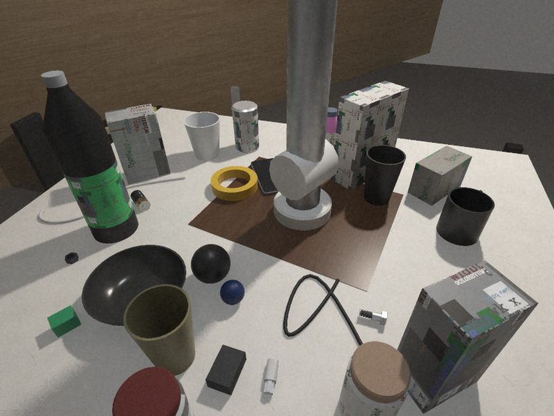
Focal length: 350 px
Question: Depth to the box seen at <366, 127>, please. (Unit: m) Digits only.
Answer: 0.715

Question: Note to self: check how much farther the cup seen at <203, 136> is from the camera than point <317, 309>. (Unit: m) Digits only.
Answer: 0.305

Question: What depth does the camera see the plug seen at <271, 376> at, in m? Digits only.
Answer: 0.463

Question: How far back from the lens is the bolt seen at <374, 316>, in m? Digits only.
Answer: 0.531

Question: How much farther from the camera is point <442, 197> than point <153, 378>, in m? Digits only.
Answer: 0.427

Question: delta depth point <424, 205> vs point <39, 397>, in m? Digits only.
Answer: 0.301

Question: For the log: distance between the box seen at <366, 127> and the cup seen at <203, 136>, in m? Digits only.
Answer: 0.391

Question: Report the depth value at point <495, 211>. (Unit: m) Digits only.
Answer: 0.739

